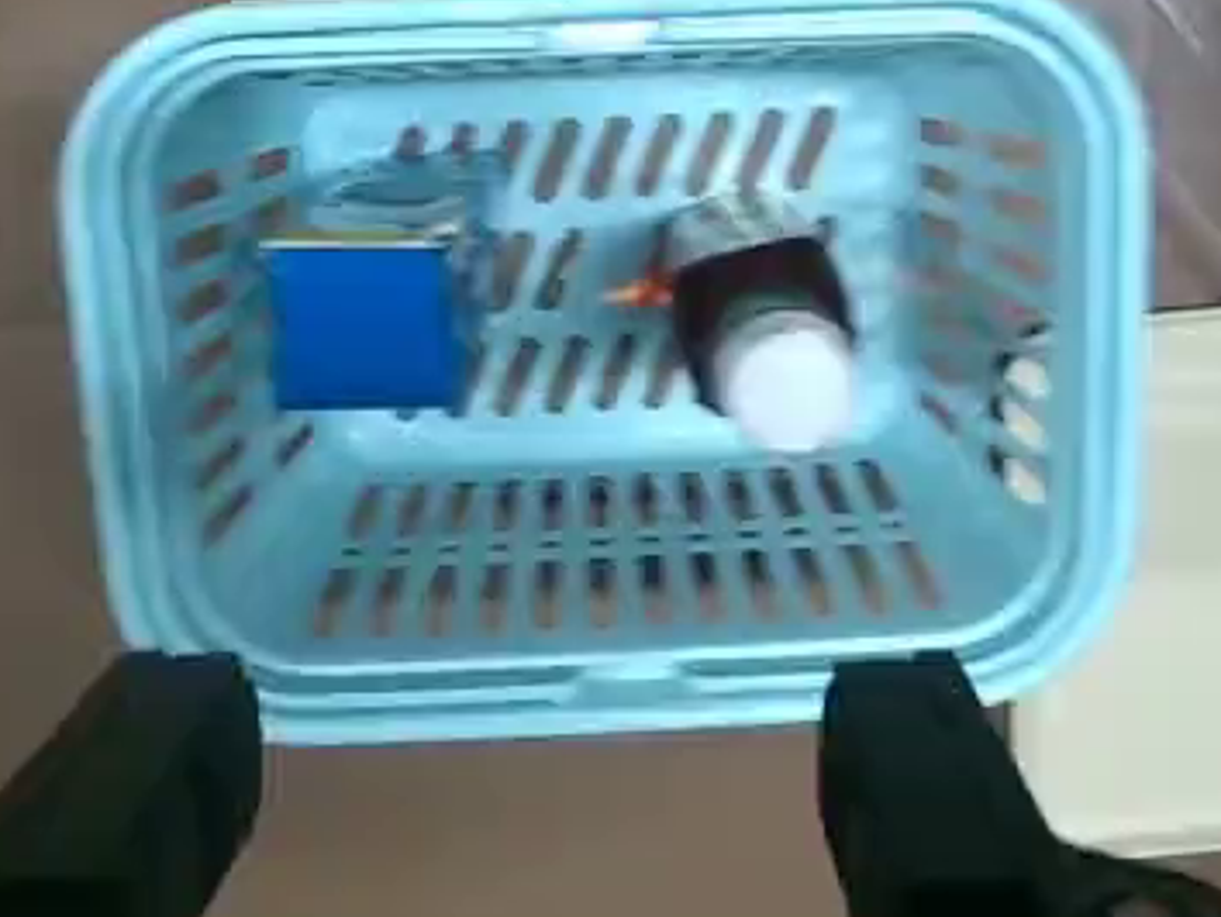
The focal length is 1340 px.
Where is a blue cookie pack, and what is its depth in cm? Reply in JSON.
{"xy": [367, 322], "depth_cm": 40.2}
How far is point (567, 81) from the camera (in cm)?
56.2
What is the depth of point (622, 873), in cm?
63.7
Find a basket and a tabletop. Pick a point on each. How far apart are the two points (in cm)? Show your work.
Basket: pixel (619, 711), depth ≈ 42.2 cm
Tabletop: pixel (519, 891), depth ≈ 63.7 cm
Difference across the image ≈ 16.7 cm
Depth difference = 63.7 - 42.2 = 21.5 cm
Distance = √(difference across the image² + depth difference²) = √(16.7² + 21.5²) = 27.2 cm
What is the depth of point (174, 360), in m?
0.427
